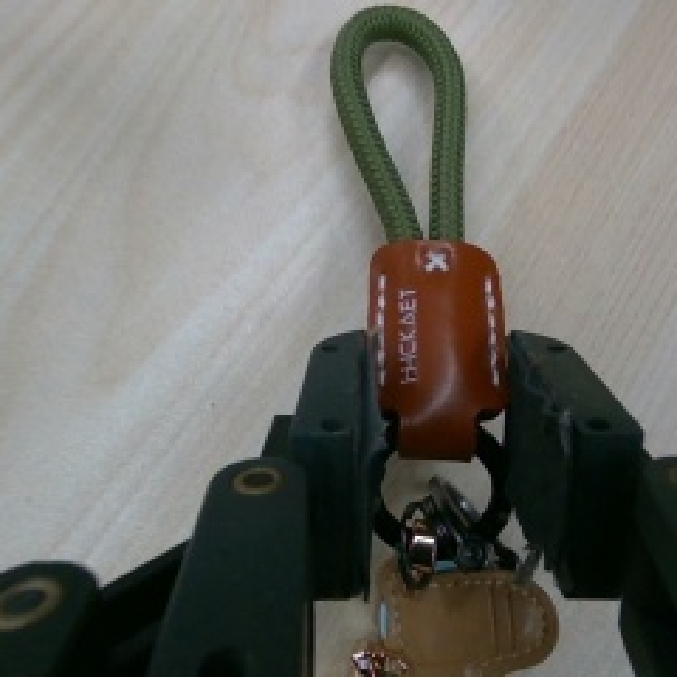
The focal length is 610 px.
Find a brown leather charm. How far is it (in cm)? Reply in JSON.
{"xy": [435, 320], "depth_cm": 9.7}
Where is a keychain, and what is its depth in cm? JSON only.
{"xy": [466, 613], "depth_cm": 8.9}
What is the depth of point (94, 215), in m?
0.136
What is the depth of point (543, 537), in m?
0.083
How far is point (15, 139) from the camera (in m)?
0.138
